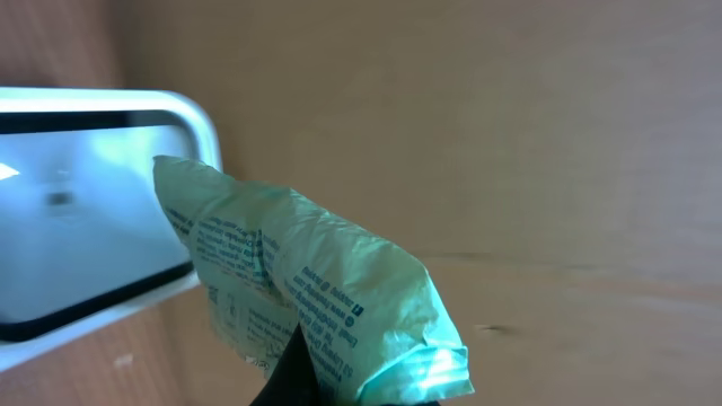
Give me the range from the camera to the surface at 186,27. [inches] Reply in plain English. About 8.5 in from the camera.
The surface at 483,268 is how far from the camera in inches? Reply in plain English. That's 7.9 in.
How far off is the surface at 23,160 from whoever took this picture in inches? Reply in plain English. Maybe 4.5 in.
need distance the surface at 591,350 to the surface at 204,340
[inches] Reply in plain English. I'd say 9.9 in.
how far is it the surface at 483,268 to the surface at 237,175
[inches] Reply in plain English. 6.2 in or so.
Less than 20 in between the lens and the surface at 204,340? Yes
